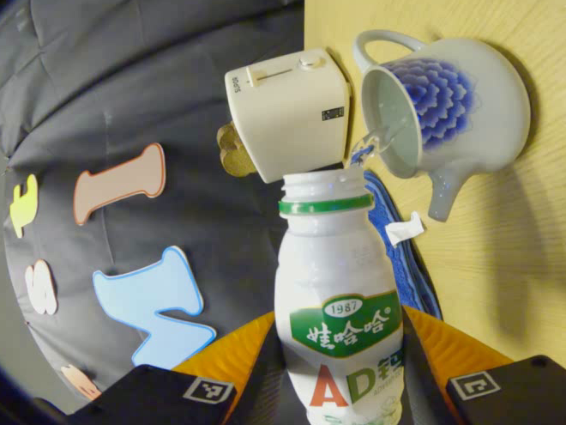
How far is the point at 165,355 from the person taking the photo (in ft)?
1.54

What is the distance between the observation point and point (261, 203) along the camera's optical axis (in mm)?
514

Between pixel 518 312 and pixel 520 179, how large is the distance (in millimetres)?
129

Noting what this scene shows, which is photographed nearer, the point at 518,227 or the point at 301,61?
the point at 518,227

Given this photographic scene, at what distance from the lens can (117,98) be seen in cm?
58.6

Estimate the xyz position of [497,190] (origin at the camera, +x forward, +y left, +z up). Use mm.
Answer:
(145, -146, 15)

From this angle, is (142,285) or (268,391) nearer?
(268,391)

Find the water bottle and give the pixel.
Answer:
[340, 311]

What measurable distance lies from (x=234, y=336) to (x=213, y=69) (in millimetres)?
642

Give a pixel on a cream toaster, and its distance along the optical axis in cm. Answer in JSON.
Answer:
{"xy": [288, 112], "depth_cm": 31.4}

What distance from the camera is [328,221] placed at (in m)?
0.10

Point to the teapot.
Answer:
(447,106)

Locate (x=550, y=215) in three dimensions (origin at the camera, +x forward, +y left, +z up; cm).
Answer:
(10.3, -15.3, -0.6)

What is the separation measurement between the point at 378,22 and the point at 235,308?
0.53 m

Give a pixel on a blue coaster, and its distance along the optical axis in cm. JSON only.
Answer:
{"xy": [409, 276], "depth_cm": 28.7}

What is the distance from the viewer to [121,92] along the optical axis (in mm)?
582

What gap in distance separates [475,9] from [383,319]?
20.3 centimetres

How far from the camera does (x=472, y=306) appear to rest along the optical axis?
0.706 feet

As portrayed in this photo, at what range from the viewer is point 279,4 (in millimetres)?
479

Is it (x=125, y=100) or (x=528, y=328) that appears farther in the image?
(x=125, y=100)

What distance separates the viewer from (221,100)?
0.57 metres
